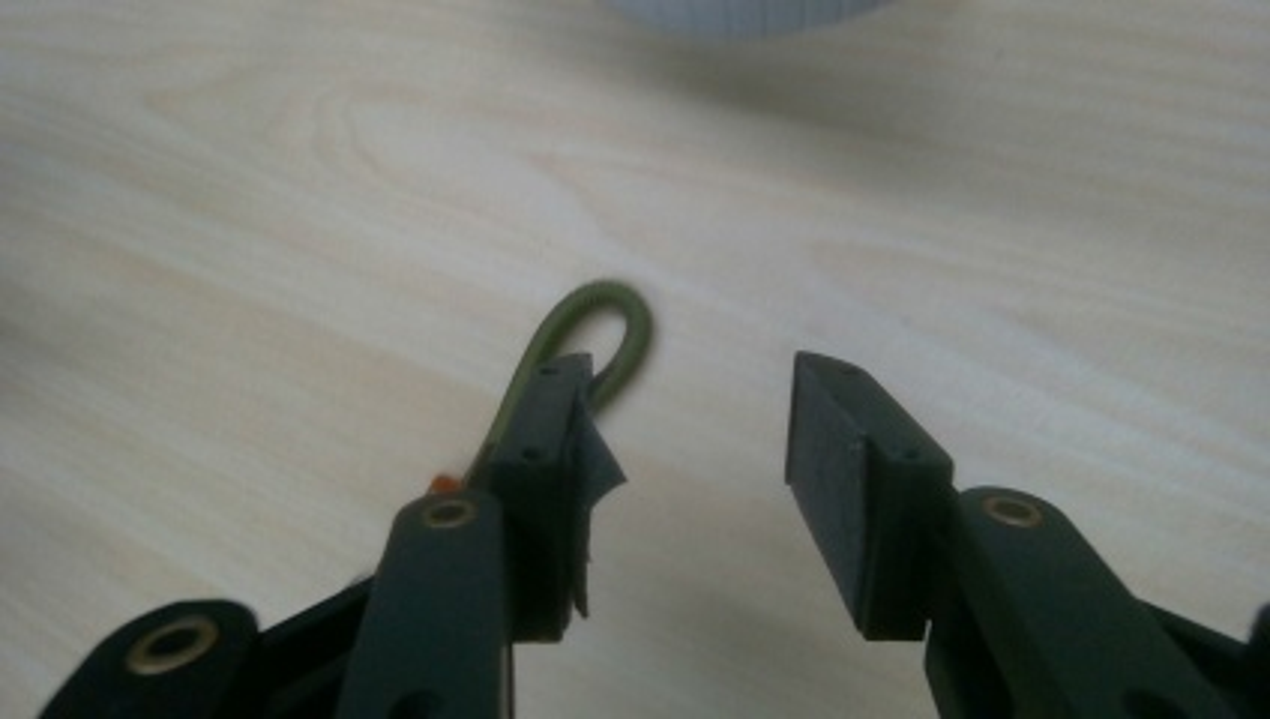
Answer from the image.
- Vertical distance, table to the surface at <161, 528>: 0.0 in
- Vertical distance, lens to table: 6.5 in
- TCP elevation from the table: 2.2 in
